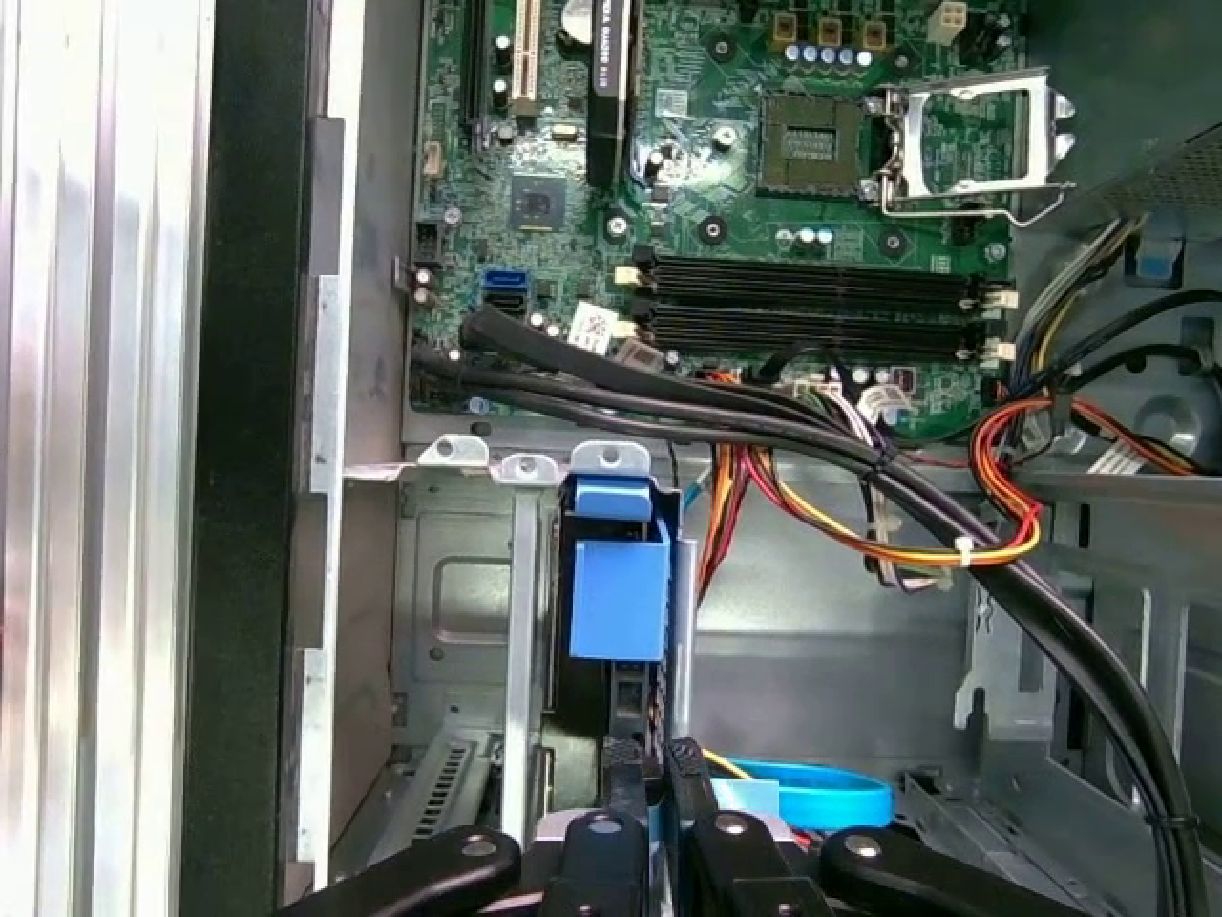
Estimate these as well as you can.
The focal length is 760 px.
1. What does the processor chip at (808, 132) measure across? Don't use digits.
four centimetres
